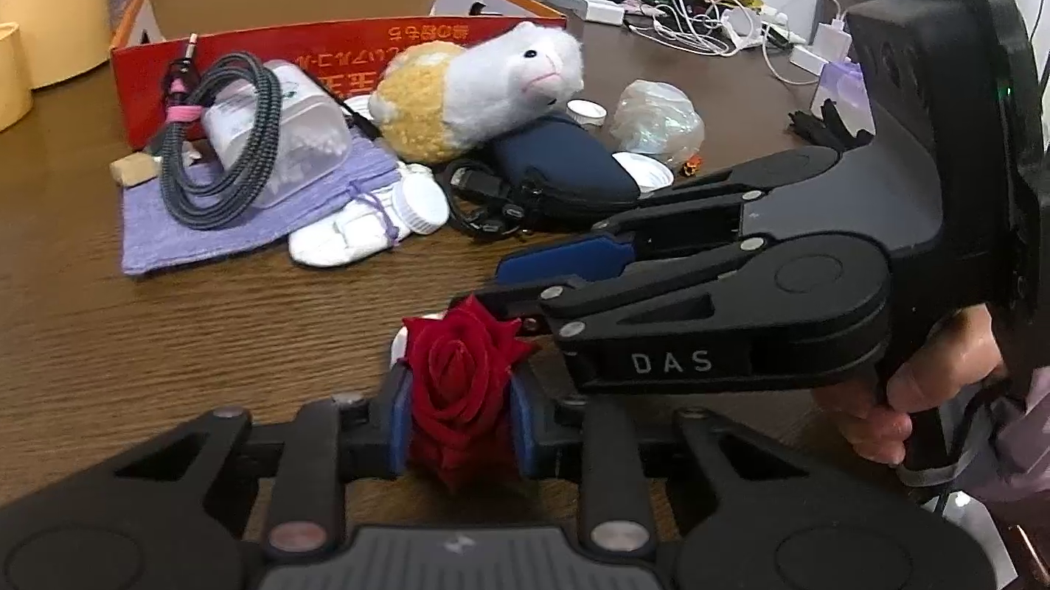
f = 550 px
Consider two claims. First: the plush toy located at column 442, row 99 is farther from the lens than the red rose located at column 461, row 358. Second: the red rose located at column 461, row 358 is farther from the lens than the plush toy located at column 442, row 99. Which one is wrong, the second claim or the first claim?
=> The second claim.
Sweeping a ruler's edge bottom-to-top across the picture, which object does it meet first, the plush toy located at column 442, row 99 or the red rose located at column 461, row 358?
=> The red rose.
